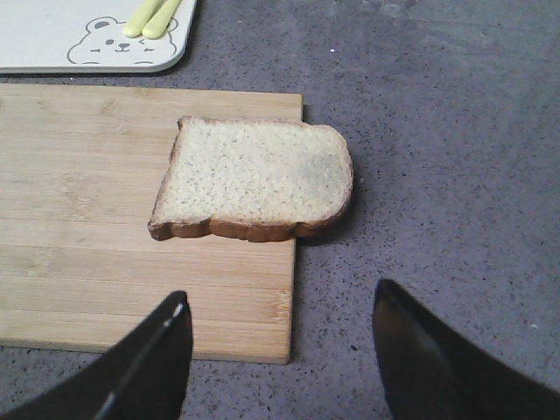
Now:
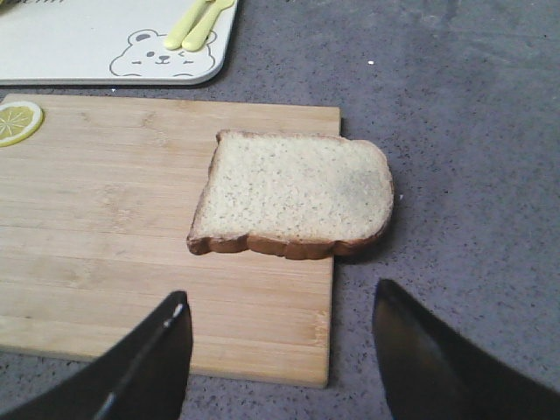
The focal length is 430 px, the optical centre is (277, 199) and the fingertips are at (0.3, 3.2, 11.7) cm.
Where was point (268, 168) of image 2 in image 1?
[230, 153]
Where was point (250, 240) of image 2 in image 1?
[213, 224]
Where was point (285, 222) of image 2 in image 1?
[247, 206]
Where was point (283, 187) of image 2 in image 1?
[246, 172]
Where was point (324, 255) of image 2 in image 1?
[286, 236]
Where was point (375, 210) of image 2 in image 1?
[335, 193]
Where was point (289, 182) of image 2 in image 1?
[251, 167]
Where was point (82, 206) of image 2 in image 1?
[40, 195]
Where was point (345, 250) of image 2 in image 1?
[306, 232]
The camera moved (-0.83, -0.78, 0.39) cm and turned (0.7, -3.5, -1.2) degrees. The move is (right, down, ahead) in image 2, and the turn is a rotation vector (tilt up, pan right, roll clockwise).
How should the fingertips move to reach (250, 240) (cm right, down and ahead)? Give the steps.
In image 1: (213, 224)
Lens distortion: small
Without the rotation = (213, 224) rotated by (-0.7, 3.5, 1.2) degrees = (239, 228)
Shift in y = 228 - 240 = -12 px
Pixels from centre = 228 - 199 = 29 px
Depth = (focal length * move down - pixels from centre * move ahead) / shift = (430 * (-0.78) - 29 * 0.39) / (-12) = (-335.4 - 11.31) / (-12) = -346.71 / (-12) = 28.9 cm
Right of the camera = (x - centre x) * depth / focal length = (250 - 277) * 28.9 / 430 = -1.8 cm
Down from the camera = (y - centre y) * depth / focal length = (240 - 199) * 28.9 / 430 = 2.8 cm
From the fingertips = (right, down, depth) - fingertips = (-1.8, 2.8, 28.9) - (0.3, 3.2, 11.7) = (-2.1, -0.4, 17.2) cm
Between the fingers? no
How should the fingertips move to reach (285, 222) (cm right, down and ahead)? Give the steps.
In image 1: (247, 206)
Lens distortion: small
Without the rotation = (247, 206) rotated by (-0.7, 3.5, 1.2) degrees = (273, 211)
Shift in x = 273 - 285 = -12 px
Pixels from centre = 273 - 277 = -4 px
Depth = (focal length * move right - pixels from centre * move ahead) / shift = (430 * (-0.83) - (-4) * 0.39) / (-12) = (-356.9 - (-1.56)) / (-12) = -355.34 / (-12) = 29.6 cm
Right of the camera = (x - centre x) * depth / focal length = (285 - 277) * 29.6 / 430 = 0.6 cm
Down from the camera = (y - centre y) * depth / focal length = (222 - 199) * 29.6 / 430 = 1.6 cm
From the fingertips = (right, down, depth) - fingertips = (0.6, 1.6, 29.6) - (0.3, 3.2, 11.7) = (0.3, -1.6, 17.9) cm
Between the fingers? no
